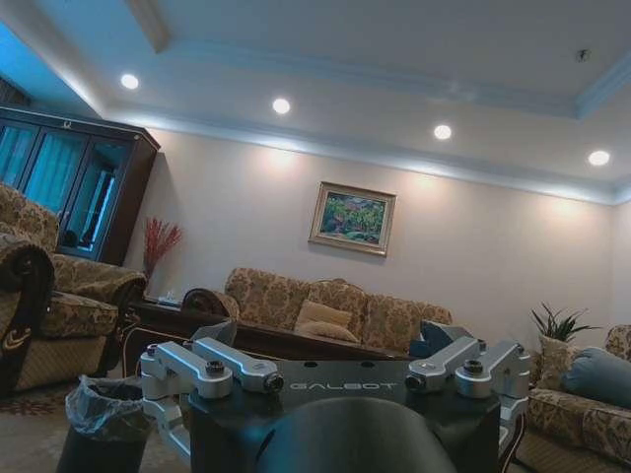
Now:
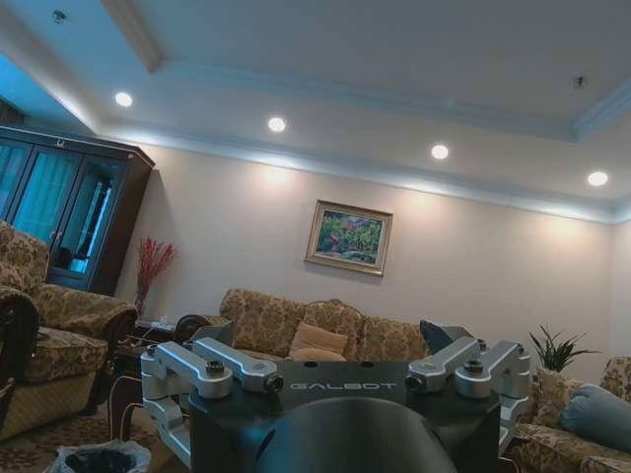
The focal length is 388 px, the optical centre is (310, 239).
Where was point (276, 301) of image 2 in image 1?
[281, 279]
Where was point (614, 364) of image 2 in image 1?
[616, 332]
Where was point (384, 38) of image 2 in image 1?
[388, 13]
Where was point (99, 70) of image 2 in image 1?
[106, 50]
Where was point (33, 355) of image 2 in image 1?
[48, 309]
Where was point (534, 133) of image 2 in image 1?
[536, 110]
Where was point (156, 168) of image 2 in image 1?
[161, 150]
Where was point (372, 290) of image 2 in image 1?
[375, 270]
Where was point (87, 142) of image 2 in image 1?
[93, 123]
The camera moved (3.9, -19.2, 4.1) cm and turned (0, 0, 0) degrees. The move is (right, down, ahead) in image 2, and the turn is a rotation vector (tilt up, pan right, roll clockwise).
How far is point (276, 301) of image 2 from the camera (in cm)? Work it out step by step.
In image 1: (281, 279)
Lens distortion: small
With the camera's turn undone = (281, 279) rotated by (0, 0, 0) degrees = (281, 279)
Disparity in y = 279 − 301 = -22 px
Pixels from centre = 279 − 239 = 40 px
Depth = (focal length × move down − pixels from centre × move ahead) / disparity = (388 × (-19.2) − 40 × 4.1) / (-22) = (-7449.6 − 164) / (-22) = -7613.6 / (-22) = 346.1 cm
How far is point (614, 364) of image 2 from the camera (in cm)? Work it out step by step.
In image 1: (616, 332)
Lens distortion: small
With the camera's turn undone = (616, 332) rotated by (0, 0, 0) degrees = (616, 332)
Disparity in y = 332 − 364 = -32 px
Pixels from centre = 332 − 239 = 93 px
Depth = (focal length × move down − pixels from centre × move ahead) / disparity = (388 × (-19.2) − 93 × 4.1) / (-32) = (-7449.6 − 381.3) / (-32) = -7830.9 / (-32) = 244.7 cm
